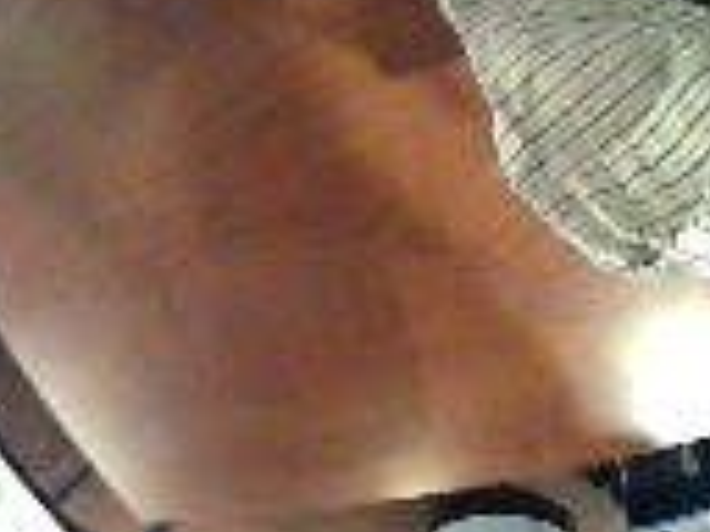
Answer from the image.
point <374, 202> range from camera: 20 centimetres
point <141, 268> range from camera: 25 centimetres
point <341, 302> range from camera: 22 centimetres
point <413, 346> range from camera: 22 centimetres
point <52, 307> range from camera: 29 centimetres
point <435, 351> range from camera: 21 centimetres
